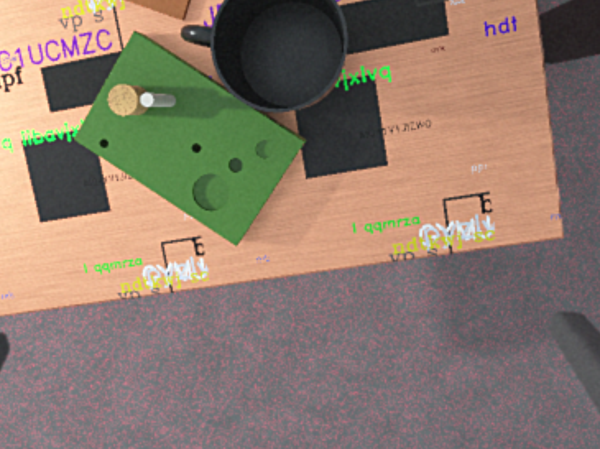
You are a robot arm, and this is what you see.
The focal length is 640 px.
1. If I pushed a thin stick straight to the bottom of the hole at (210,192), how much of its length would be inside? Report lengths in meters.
0.005 metres.
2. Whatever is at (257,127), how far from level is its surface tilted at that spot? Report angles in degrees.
0°.
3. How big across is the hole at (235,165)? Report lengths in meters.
0.011 metres.
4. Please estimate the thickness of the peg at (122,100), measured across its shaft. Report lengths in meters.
0.022 metres.
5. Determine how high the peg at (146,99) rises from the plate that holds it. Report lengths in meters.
0.057 metres.
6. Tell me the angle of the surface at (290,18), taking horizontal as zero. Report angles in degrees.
0°.
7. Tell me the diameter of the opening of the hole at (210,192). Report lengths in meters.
0.029 metres.
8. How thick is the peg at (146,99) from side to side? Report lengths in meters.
0.009 metres.
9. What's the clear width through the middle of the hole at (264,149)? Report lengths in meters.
0.014 metres.
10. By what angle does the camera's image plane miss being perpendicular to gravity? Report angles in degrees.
11°.
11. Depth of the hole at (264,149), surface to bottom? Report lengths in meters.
0.003 metres.
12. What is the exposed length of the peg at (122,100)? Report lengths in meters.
0.030 metres.
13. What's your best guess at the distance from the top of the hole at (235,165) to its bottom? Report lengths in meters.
0.007 metres.
